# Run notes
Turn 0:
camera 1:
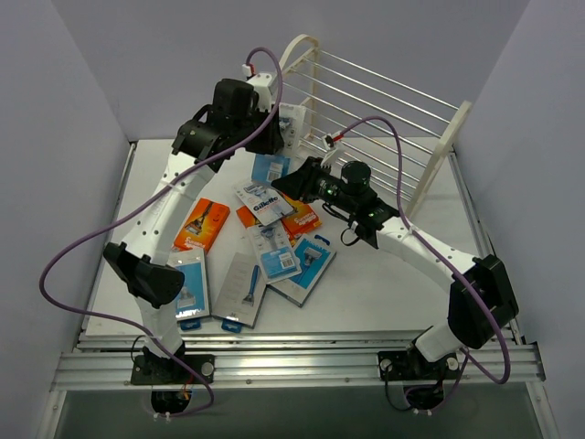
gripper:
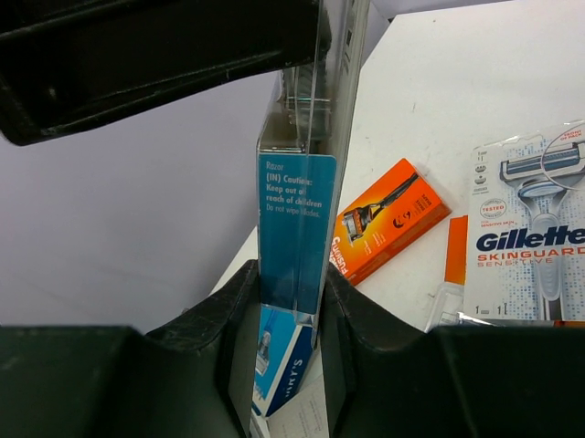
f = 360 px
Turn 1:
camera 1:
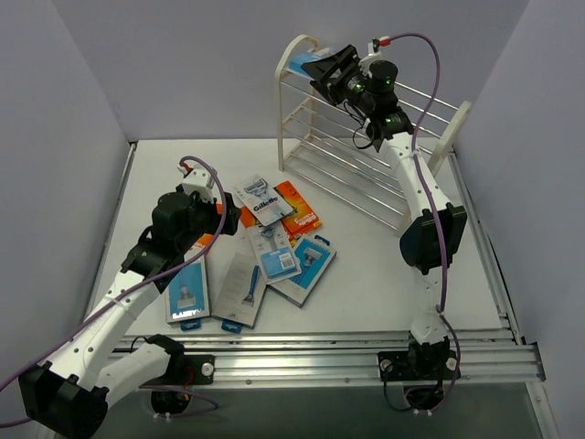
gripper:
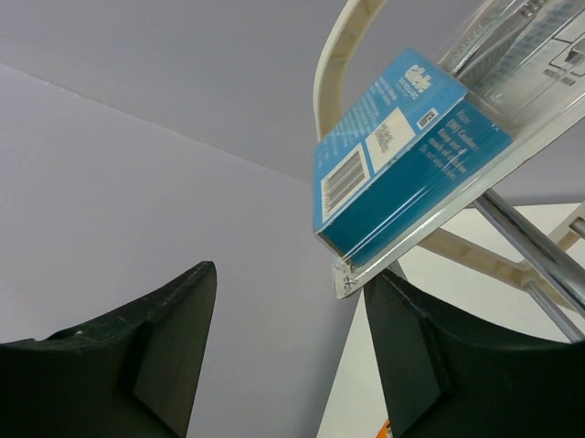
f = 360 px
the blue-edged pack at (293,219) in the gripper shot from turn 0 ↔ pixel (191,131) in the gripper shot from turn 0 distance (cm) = 58.8
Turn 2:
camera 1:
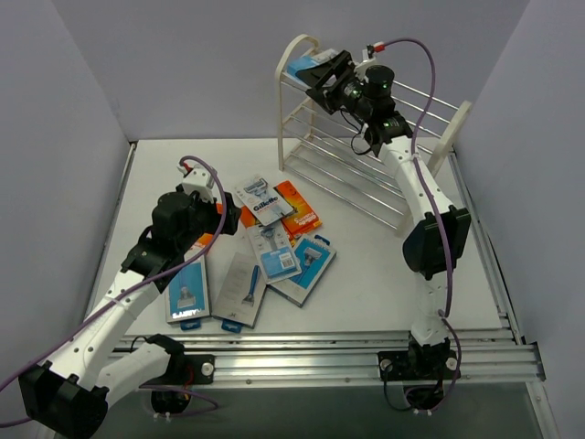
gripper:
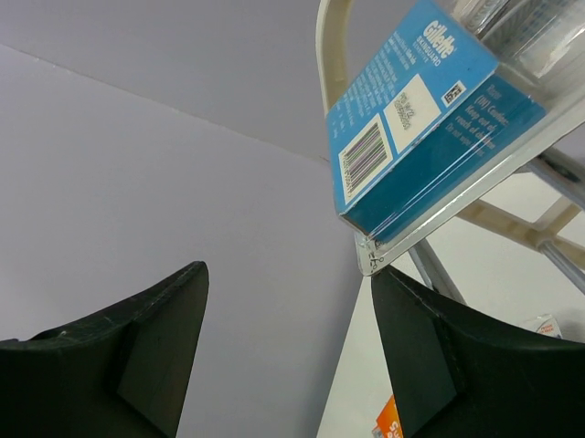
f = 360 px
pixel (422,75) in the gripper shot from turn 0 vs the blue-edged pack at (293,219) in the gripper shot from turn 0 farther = pixel (422,75) in the gripper shot from turn 0
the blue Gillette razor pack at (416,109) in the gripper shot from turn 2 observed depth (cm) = 11.4
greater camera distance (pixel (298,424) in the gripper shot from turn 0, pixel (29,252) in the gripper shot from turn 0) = pixel (29,252) in the gripper shot from turn 0
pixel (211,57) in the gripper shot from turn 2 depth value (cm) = 67.7
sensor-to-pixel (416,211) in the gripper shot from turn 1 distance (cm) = 11.0
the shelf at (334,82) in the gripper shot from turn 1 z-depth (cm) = 19.1
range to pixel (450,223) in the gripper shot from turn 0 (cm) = 39.9
